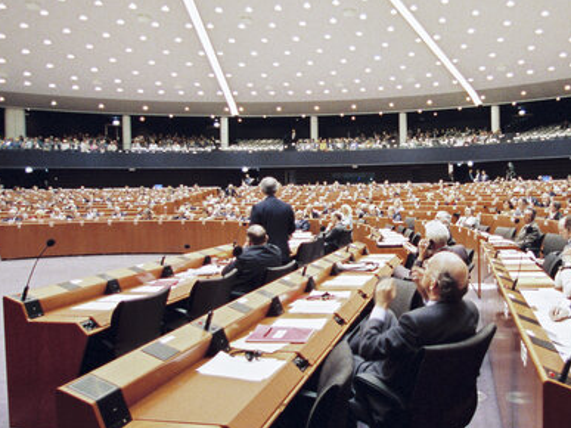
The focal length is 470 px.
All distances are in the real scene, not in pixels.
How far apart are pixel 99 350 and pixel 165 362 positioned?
135 cm

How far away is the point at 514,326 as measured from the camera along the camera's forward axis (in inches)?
87.7

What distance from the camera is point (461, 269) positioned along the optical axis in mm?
2109

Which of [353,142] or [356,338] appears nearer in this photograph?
[356,338]

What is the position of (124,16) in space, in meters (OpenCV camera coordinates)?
(-5.55, -7.15, 18.41)

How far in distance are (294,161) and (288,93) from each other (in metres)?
3.83

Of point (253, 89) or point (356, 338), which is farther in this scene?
point (253, 89)

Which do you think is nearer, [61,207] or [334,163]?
[61,207]

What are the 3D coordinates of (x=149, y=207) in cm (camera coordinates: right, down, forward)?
(-378, -21, 1491)

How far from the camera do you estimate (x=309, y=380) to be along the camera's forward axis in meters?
2.20

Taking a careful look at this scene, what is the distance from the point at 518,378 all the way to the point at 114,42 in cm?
2129

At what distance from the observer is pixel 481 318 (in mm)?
4481

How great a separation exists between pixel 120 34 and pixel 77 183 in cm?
1272

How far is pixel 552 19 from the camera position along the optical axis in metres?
14.5

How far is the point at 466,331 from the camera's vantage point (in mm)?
2120

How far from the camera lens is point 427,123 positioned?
29.0 meters

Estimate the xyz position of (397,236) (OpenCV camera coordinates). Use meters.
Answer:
(1.55, 0.31, 6.18)

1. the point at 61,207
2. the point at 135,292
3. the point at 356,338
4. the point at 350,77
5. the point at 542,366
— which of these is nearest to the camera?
the point at 542,366

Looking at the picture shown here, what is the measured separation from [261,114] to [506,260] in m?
26.6

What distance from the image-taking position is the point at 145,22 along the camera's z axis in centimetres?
1887

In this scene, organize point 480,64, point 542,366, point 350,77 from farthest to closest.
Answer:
point 350,77, point 480,64, point 542,366

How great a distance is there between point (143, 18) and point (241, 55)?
4.34 metres

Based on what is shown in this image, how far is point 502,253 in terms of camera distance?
14.8 feet
